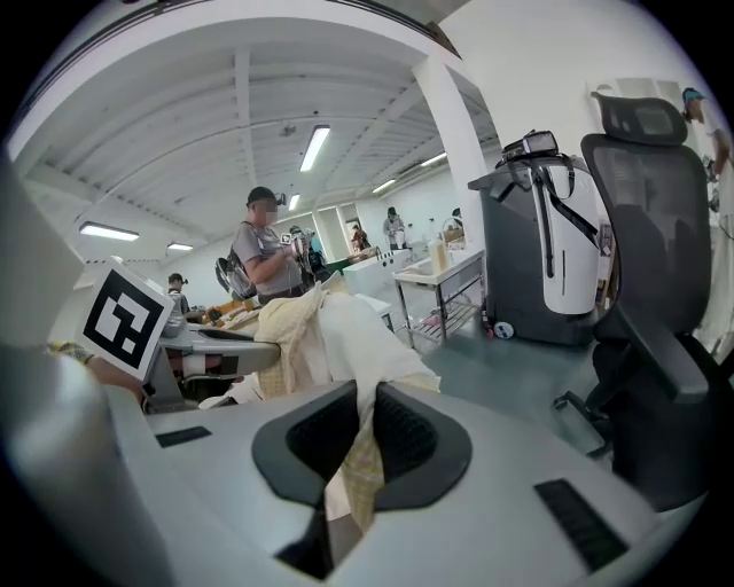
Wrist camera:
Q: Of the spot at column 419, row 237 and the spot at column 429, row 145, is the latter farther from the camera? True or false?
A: False
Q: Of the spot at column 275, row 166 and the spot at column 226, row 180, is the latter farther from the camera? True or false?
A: False
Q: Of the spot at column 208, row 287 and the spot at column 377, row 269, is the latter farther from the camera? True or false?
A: False
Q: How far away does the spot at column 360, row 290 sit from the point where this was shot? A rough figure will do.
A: Approx. 3.5 metres
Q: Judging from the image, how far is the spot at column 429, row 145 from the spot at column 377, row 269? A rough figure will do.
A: Approx. 3.2 metres
